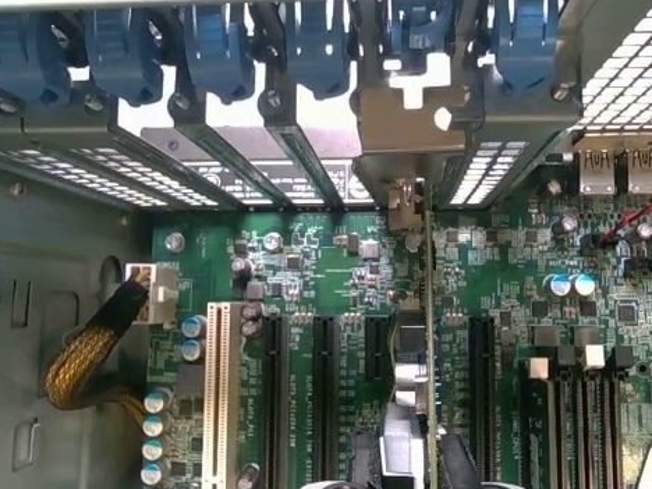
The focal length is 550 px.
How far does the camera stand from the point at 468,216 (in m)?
0.220

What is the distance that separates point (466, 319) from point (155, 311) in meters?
0.120

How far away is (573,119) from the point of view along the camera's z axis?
11.2cm

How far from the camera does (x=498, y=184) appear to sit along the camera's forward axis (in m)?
0.173

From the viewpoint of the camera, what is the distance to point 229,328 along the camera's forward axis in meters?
0.216

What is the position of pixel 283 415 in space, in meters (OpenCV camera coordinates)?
(-0.017, 0.068, 0.220)

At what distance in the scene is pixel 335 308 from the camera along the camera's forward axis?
0.223 m

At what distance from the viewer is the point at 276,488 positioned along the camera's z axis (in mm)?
217

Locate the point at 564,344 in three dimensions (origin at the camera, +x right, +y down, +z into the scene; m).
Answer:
(0.087, 0.037, 0.194)

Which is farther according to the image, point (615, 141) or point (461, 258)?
point (461, 258)

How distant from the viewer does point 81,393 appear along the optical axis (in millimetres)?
169

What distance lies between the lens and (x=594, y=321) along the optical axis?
8.23 inches

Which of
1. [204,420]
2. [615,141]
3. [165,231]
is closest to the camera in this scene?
[615,141]

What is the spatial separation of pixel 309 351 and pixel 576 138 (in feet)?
0.423

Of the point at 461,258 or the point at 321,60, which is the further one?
the point at 461,258

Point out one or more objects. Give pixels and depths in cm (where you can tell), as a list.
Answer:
- gpu (424, 361)
- large green motherboard (322, 265): 22.6 cm

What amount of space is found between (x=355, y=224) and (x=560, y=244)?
0.272 ft
